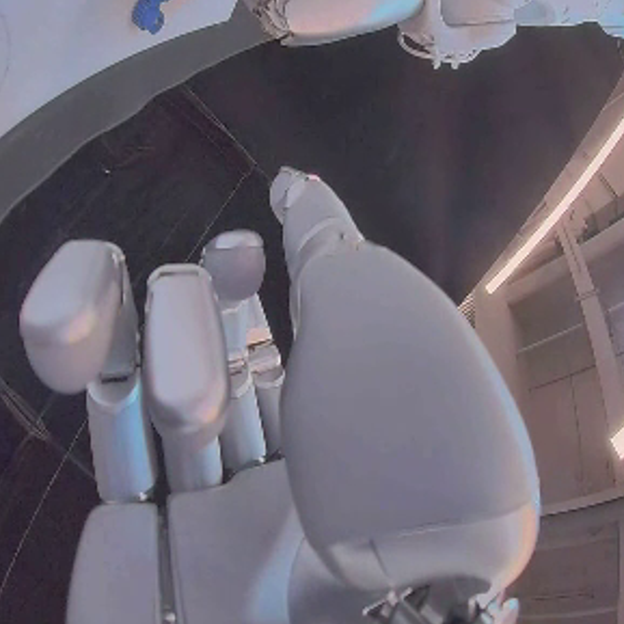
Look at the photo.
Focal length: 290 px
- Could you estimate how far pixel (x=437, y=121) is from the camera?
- Around 87 centimetres.
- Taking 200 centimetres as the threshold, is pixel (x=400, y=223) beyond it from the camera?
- Nope.
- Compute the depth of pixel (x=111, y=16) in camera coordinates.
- Around 14 centimetres.
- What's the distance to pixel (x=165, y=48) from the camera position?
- Around 23 centimetres.
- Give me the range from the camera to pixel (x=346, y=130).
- Around 90 centimetres.
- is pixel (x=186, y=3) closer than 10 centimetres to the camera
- Nope.
